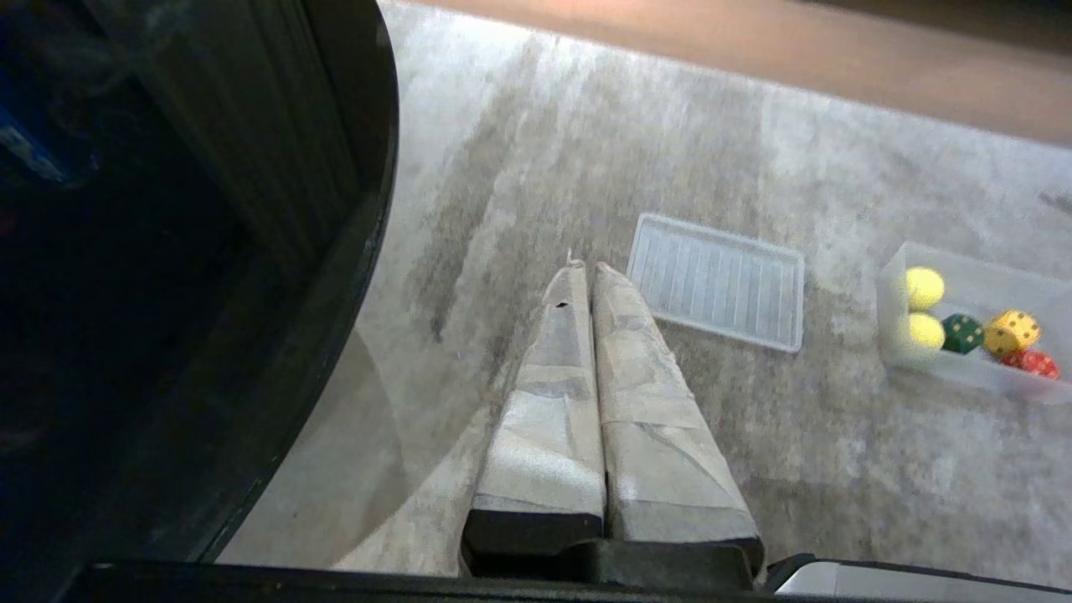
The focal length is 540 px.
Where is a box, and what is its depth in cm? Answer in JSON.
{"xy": [988, 287], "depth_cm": 81.3}
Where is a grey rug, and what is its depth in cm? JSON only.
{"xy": [899, 467], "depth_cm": 71.0}
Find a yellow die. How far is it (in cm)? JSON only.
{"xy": [1014, 321], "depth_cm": 76.5}
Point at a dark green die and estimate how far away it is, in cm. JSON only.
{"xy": [961, 325], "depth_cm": 75.4}
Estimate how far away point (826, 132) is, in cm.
100.1
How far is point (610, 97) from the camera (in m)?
1.010
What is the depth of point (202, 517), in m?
0.241
